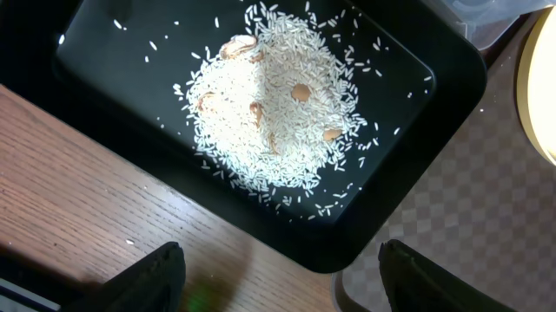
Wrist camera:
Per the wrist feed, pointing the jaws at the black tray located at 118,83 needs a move up.
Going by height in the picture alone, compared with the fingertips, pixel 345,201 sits higher.
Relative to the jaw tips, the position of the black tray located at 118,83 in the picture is higher.
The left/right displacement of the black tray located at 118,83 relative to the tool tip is 11.8cm left.
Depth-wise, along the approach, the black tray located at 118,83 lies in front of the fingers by 13.7cm.
